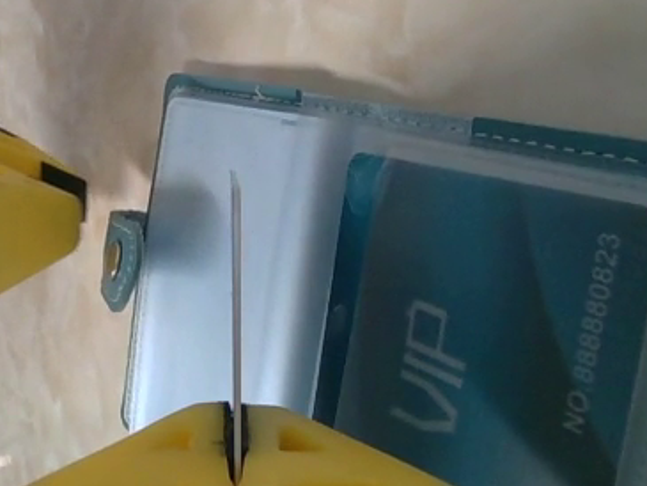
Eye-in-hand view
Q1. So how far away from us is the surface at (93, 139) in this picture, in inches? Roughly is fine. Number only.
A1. 9

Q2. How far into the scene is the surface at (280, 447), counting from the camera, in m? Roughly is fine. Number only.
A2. 0.08

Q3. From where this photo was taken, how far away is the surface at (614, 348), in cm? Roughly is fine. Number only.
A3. 10

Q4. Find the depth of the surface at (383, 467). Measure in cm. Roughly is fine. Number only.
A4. 8

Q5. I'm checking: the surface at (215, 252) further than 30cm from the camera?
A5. no

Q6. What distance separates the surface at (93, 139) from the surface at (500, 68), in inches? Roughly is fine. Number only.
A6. 6

